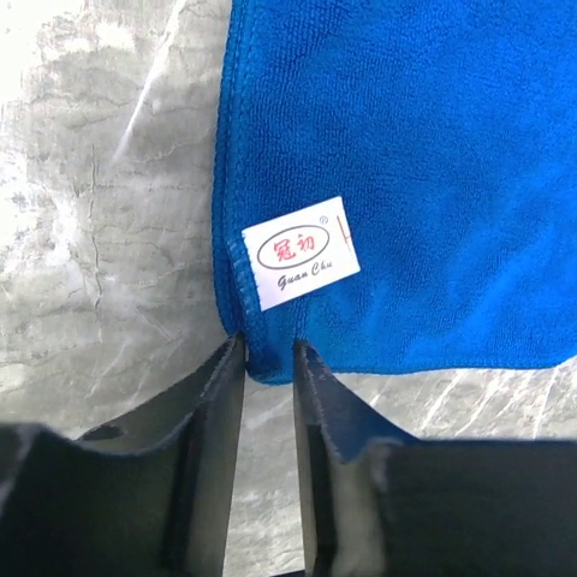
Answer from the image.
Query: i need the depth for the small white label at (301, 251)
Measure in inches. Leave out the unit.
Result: 6.2
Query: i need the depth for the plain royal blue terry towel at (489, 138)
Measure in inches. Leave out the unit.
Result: 6.6
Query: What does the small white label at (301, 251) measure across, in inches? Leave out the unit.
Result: 1.4
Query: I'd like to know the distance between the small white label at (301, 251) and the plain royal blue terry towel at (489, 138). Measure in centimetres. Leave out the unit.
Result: 8.0
